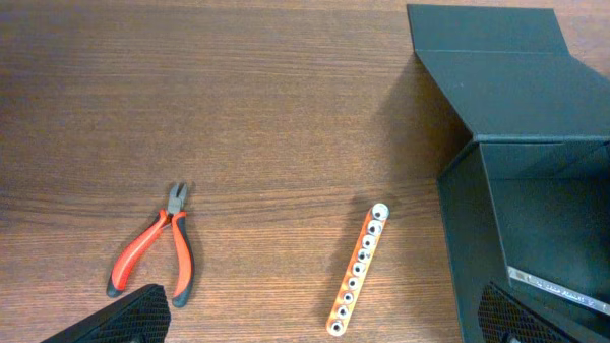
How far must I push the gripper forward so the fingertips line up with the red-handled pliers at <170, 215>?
About 18.3 centimeters.
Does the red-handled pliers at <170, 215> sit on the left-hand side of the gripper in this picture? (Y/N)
Y
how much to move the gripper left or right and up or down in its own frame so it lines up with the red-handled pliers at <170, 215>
Left by 14.1 centimeters; down by 8.4 centimeters.
